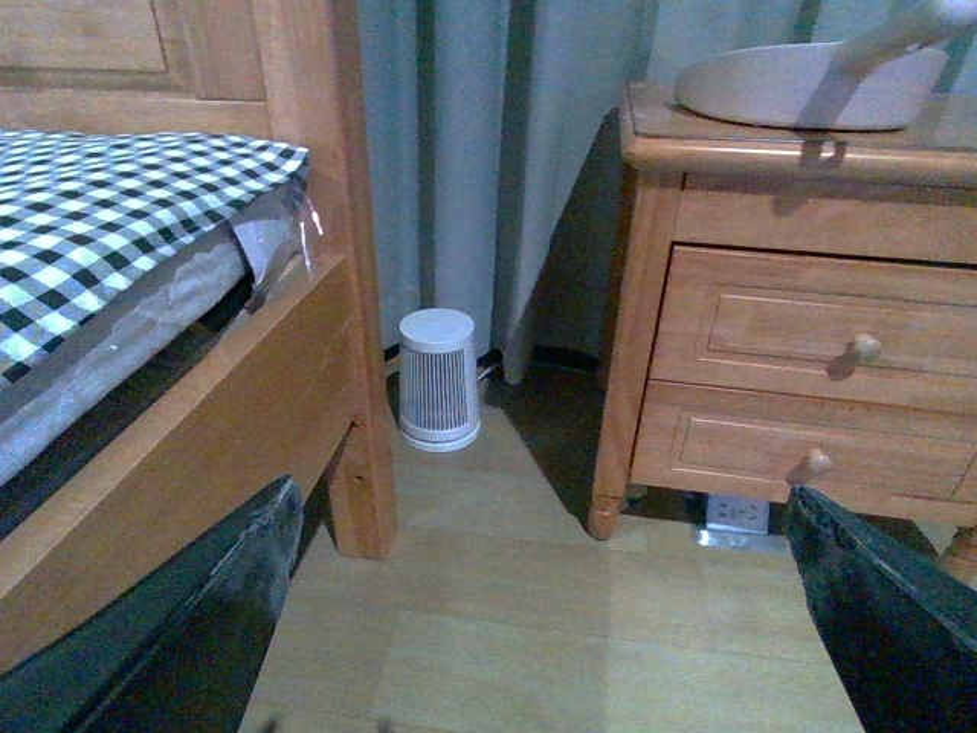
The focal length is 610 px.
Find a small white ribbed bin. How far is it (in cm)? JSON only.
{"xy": [438, 379], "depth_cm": 87.7}
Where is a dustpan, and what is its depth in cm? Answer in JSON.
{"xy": [809, 86], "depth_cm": 49.6}
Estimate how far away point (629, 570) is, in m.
0.742
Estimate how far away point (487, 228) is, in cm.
90.1
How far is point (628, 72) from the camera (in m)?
0.784
